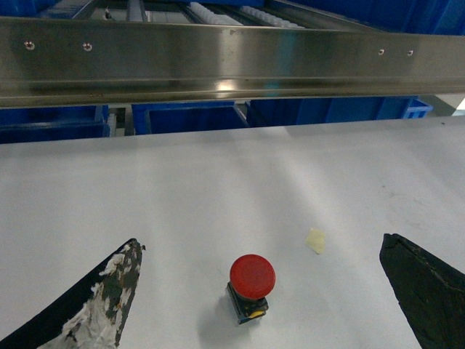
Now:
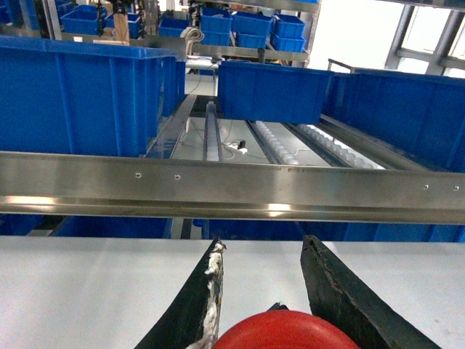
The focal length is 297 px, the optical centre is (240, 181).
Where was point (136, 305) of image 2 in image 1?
[67, 210]
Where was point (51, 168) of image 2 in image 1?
out of view
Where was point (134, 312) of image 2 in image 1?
[66, 217]
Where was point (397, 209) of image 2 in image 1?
[350, 80]
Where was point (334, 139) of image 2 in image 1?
[281, 19]
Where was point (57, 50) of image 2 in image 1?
out of view
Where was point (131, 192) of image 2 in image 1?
[27, 71]
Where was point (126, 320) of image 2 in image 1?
[56, 226]
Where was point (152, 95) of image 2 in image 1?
out of view
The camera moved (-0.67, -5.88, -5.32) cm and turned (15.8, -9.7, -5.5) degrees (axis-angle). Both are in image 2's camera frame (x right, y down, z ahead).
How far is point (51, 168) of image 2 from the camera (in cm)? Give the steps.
Match in image 1: out of view, so can't triangulate
Depth by eye ≈ 40.4 cm
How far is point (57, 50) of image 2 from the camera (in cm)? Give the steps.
Match in image 1: out of view, so can't triangulate
Depth by eye ≈ 35.5 cm
